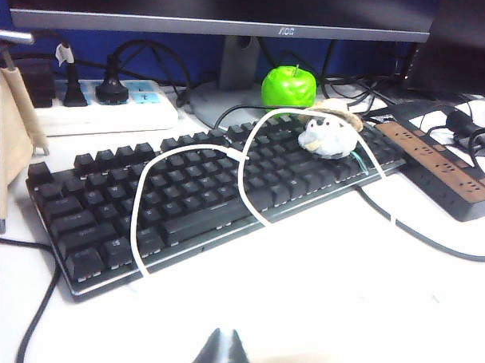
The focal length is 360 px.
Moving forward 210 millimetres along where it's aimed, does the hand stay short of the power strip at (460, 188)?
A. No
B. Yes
B.

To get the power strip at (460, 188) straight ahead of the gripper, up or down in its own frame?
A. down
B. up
A.

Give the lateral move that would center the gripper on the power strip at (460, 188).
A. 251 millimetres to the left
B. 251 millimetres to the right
B.

